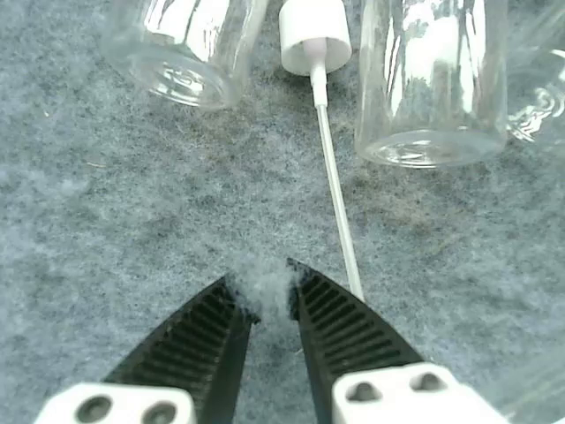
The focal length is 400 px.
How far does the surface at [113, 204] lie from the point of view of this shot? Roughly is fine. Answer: approximately 14 cm
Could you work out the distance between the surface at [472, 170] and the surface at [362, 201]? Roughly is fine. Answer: approximately 4 cm
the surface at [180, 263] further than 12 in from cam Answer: no
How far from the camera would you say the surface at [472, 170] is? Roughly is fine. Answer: approximately 14 cm
